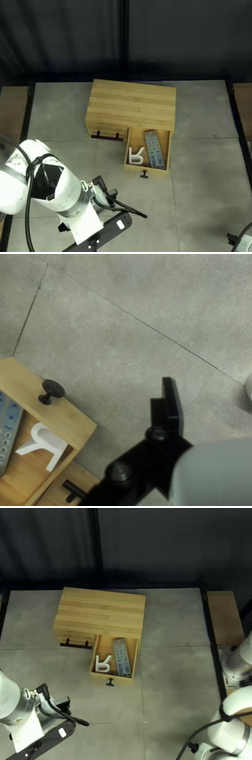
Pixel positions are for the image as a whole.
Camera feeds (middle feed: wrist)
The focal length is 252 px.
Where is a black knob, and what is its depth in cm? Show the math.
Position in the image: (53, 388)
Opposite edges: (45, 404), (56, 382)
Size in the image = sqrt((56 - 45)^2 + (404 - 382)^2) = 25 px
Physical size ≈ 3.2 cm
Depth = focal length * physical size / size in the image = 252 * 3.2 / 25 = 32.3 cm
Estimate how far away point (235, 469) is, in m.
0.072
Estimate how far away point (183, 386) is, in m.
0.414
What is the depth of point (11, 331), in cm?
42.2
